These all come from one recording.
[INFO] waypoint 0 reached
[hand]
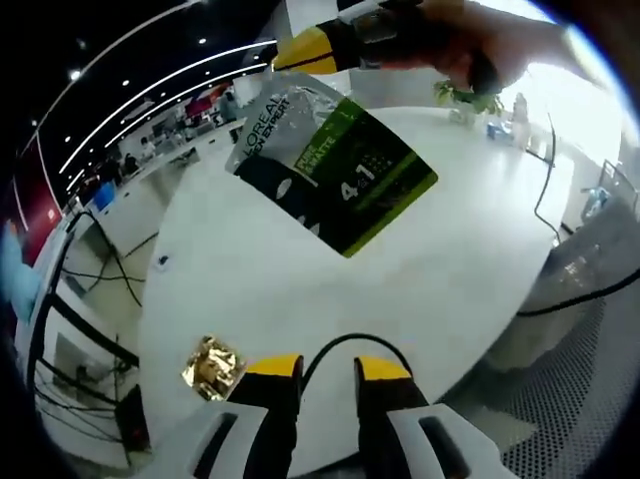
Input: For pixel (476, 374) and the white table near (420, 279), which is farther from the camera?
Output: white table near (420, 279)
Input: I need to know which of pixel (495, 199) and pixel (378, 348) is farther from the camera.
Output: pixel (495, 199)
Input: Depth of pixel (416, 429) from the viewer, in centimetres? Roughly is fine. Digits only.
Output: 5
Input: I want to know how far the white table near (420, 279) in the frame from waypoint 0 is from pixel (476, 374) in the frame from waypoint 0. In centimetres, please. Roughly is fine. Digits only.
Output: 11
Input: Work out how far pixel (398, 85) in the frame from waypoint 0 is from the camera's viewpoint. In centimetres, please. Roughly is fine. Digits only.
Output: 202
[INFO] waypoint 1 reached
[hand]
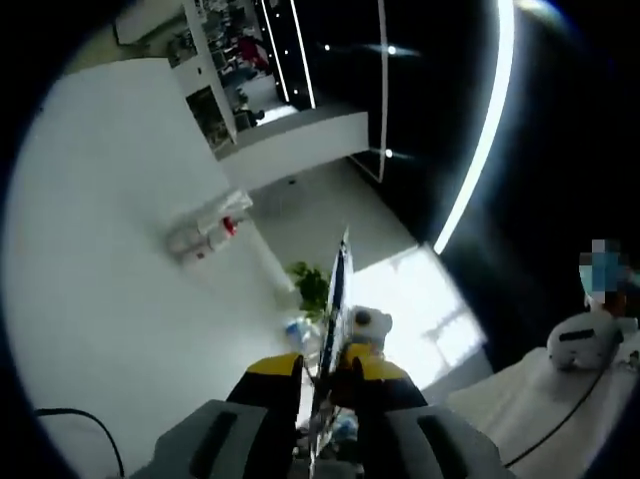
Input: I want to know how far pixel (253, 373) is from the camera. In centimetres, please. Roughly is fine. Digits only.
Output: 8
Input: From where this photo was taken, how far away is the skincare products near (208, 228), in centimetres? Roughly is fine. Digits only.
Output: 33
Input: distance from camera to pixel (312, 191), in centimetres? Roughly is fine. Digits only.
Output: 336
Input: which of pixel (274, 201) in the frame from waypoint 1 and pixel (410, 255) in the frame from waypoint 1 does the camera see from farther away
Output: pixel (274, 201) in the frame from waypoint 1
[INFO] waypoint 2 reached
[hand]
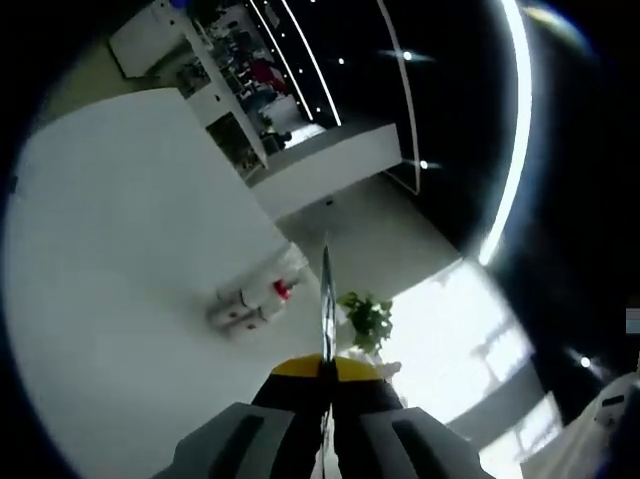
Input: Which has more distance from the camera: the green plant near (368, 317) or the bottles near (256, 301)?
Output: green plant
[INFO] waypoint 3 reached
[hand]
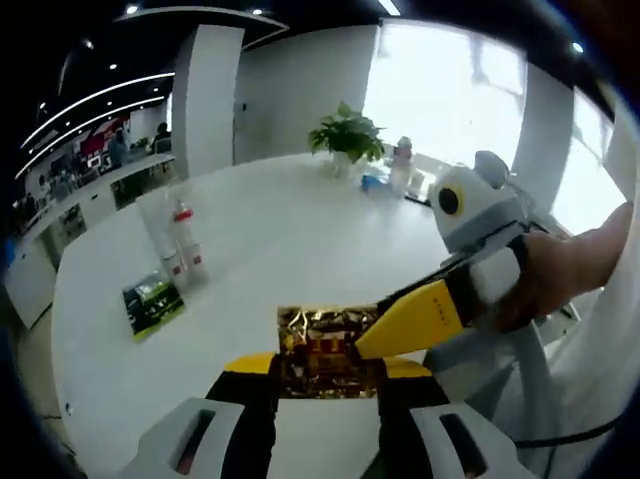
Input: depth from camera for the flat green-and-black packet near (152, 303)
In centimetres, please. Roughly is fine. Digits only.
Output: 28
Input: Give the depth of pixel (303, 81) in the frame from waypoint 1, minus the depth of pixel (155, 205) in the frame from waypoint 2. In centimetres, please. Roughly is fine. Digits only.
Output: 352
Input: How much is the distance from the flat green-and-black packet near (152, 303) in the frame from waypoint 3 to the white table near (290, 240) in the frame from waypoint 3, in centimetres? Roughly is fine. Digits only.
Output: 34
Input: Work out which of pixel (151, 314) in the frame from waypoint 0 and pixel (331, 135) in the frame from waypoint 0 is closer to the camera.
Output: pixel (331, 135) in the frame from waypoint 0
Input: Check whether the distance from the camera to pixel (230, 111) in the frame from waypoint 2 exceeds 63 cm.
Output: yep
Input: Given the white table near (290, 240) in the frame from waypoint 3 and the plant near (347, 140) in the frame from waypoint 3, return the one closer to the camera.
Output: white table
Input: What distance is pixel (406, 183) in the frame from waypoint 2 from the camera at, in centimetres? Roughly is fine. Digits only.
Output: 320
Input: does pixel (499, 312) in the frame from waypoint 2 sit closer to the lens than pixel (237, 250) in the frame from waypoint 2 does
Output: nope
